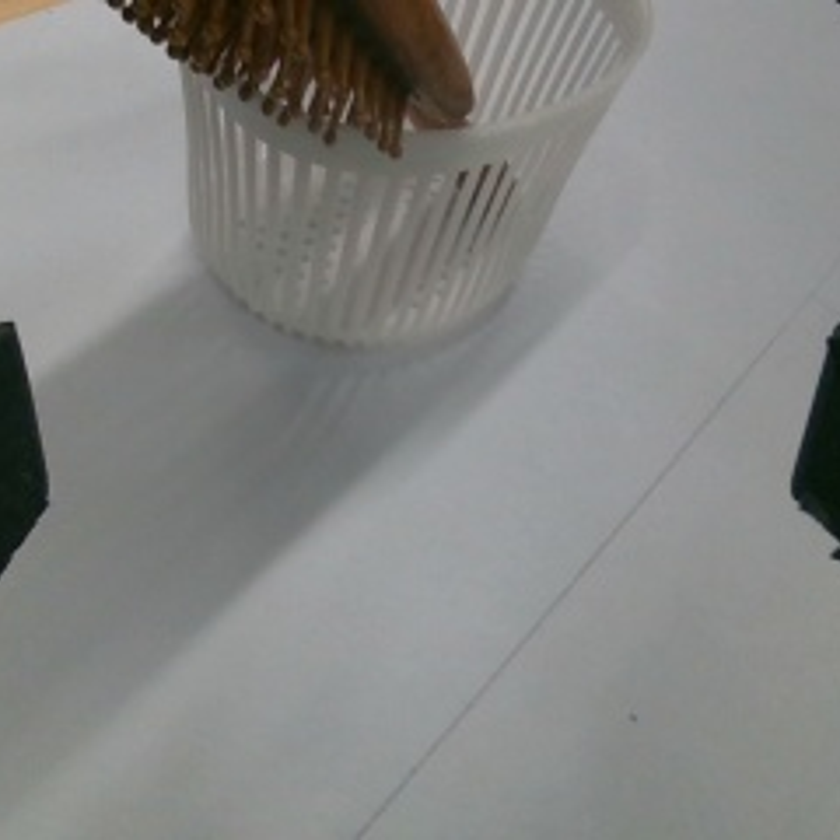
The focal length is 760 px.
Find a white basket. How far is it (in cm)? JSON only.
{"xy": [369, 246], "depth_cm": 20.7}
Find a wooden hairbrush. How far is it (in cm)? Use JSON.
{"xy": [348, 61], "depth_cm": 14.8}
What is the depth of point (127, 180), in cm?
27.2
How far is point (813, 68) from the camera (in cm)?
40.2
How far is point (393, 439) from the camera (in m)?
0.238
